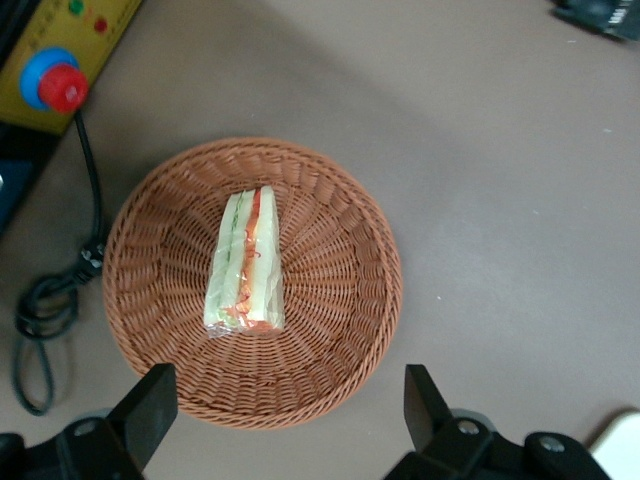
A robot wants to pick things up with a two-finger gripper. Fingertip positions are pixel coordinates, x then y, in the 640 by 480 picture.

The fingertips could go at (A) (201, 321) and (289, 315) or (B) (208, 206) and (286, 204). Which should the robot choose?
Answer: A

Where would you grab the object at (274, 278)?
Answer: [[194, 297], [288, 298]]

